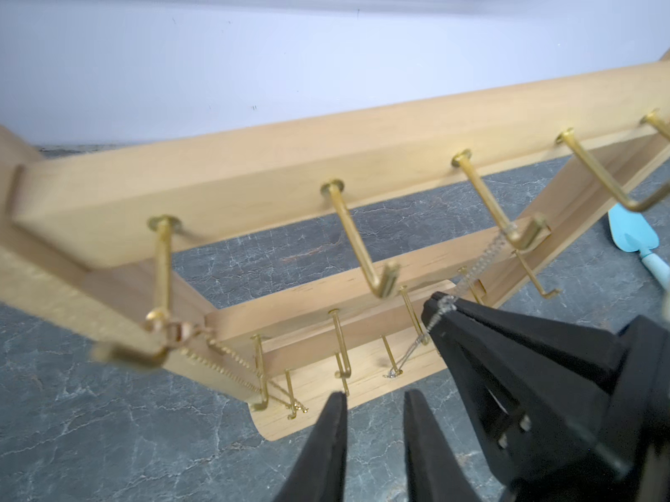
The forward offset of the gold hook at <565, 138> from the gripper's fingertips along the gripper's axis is 3.5 centimeters.
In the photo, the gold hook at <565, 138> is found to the right of the gripper.
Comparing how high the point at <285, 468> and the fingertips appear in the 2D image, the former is lower.
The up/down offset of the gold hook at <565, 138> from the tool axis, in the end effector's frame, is 7.6 centimeters up.
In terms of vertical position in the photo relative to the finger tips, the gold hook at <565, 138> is further up.
